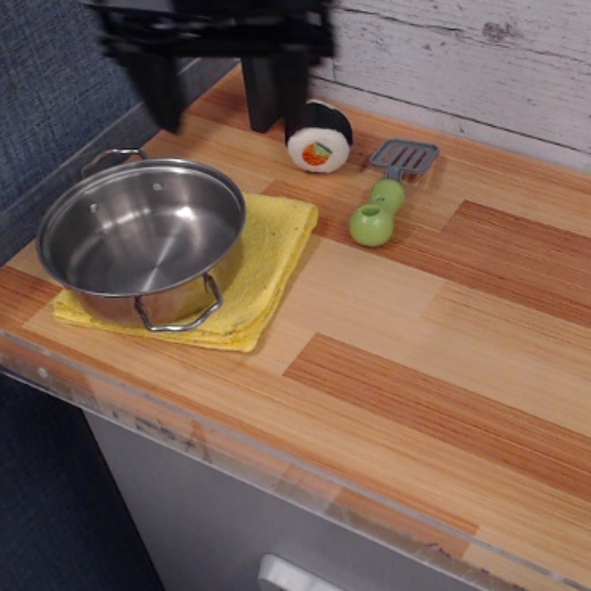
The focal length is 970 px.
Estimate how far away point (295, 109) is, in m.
0.431
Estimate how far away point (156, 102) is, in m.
0.426
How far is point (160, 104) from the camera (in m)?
0.427
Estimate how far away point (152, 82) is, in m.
0.416
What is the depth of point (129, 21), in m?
0.404
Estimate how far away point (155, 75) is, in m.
0.413
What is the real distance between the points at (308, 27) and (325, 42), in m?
0.010
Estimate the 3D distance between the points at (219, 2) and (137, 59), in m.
0.046
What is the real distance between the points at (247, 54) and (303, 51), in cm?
2.8
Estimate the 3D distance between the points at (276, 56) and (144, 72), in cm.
5.8
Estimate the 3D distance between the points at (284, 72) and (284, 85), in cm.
0.7
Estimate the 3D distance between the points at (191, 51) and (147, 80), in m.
0.023
